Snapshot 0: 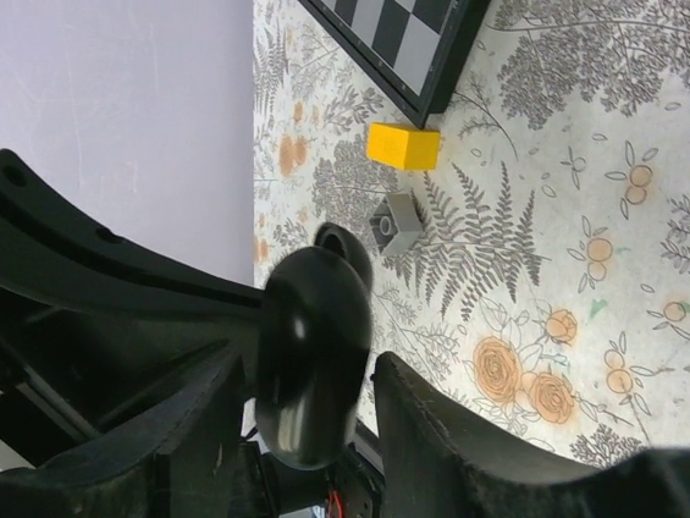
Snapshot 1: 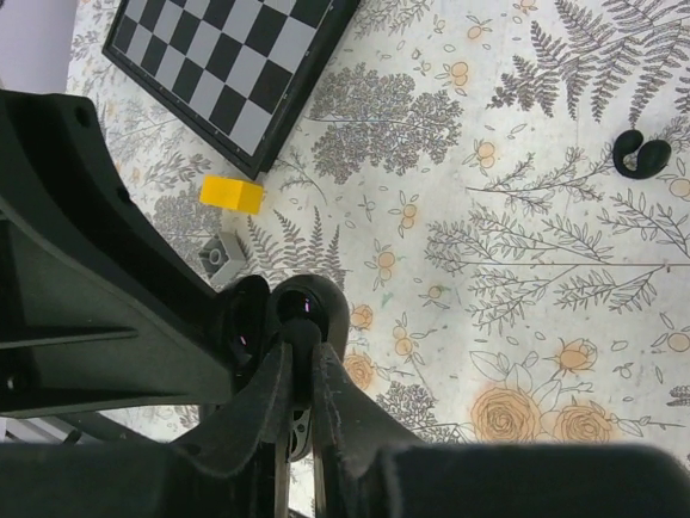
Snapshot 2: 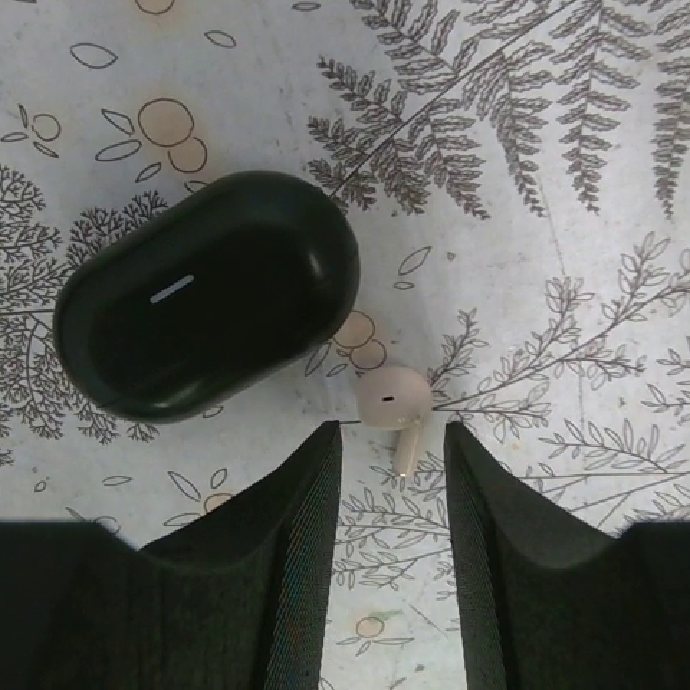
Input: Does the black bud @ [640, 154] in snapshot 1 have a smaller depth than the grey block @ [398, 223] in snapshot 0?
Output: yes
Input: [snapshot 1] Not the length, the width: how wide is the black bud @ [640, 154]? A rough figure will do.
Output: 18 millimetres
